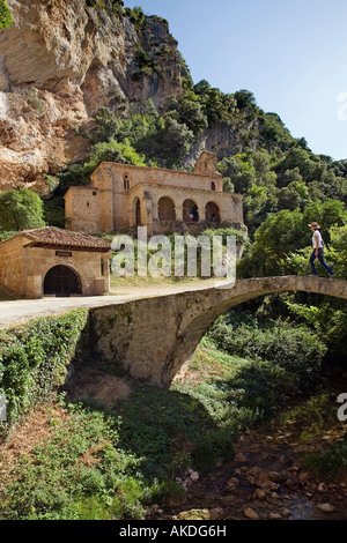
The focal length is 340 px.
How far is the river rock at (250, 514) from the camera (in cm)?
609.2
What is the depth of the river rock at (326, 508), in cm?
623.8
